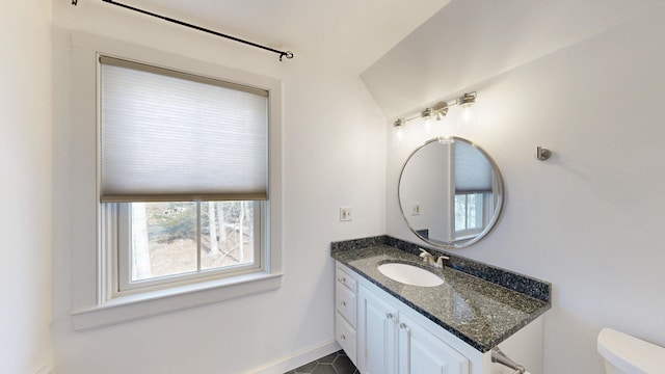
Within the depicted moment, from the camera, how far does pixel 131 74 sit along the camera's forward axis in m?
1.25

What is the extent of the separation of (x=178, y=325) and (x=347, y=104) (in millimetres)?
1936

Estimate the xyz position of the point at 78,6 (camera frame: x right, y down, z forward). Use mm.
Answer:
(-1275, -905, 1150)

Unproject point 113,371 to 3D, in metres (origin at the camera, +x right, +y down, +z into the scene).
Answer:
(-1.19, 1.00, 1.25)

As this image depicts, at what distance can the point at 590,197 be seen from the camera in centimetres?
101

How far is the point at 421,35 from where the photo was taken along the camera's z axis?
1411mm

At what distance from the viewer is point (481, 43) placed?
1253 mm

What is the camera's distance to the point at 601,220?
3.23ft

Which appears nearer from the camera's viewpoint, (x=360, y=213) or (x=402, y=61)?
(x=402, y=61)

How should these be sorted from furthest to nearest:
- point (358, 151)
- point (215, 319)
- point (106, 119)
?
point (358, 151) > point (215, 319) > point (106, 119)

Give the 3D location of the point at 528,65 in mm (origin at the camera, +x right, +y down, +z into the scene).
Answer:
(1019, -630, 1192)

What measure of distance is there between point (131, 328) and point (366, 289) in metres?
1.36

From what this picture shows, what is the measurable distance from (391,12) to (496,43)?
22.9 inches

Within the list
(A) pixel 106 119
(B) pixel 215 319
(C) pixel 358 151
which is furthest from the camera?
(C) pixel 358 151

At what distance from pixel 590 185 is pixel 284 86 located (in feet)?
5.80

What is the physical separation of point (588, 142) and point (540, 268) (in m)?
0.63

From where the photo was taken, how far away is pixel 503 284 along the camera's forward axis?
1.30 m

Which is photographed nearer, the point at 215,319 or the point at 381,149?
the point at 215,319

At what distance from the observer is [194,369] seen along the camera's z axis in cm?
143

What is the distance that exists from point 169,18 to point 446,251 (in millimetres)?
2242

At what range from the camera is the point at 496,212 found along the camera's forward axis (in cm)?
132

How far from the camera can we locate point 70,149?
44.9 inches
